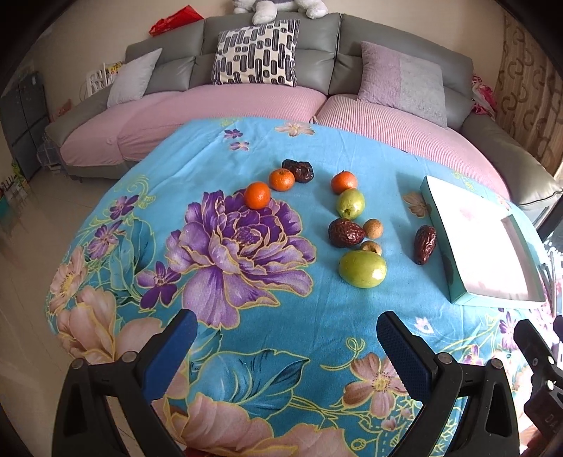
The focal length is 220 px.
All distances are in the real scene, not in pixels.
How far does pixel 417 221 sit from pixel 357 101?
0.667 metres

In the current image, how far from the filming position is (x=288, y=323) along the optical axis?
7.59 inches

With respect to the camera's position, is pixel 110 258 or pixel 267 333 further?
pixel 110 258

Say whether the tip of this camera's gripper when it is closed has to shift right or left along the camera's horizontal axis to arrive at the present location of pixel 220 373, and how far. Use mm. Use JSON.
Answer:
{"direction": "left", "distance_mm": 56}

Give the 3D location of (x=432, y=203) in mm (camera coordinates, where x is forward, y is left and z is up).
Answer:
(282, -235, 70)

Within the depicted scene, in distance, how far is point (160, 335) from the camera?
0.076m

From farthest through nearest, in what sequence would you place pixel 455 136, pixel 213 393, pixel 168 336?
pixel 455 136, pixel 213 393, pixel 168 336

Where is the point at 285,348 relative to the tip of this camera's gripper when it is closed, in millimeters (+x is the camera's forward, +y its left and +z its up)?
(47, 0, -55)

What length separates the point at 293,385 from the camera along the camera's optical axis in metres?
0.158

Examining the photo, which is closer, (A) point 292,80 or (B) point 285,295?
(B) point 285,295

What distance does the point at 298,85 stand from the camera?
81.0cm

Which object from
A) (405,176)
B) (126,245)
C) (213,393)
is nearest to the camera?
(213,393)

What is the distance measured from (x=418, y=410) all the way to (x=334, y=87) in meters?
1.163

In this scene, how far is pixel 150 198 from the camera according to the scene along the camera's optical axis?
278 millimetres

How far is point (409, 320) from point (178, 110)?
2.799 ft

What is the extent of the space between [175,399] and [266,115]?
65.1 cm

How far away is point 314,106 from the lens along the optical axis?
683 mm

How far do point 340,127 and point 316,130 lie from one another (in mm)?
127

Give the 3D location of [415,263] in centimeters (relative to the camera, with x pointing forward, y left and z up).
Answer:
(24.1, -16.6, -2.0)

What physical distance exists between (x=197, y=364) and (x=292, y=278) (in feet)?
0.421

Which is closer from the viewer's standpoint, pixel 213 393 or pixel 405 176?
pixel 213 393

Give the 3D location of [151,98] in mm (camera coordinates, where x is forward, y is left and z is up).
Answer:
(772, 705, 789)

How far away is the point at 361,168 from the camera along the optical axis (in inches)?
14.17

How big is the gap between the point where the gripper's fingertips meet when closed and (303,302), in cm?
8.1

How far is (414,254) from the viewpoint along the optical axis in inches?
9.58

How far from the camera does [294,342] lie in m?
0.182

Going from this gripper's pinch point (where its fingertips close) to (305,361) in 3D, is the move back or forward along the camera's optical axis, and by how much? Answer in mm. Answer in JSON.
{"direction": "forward", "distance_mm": 41}
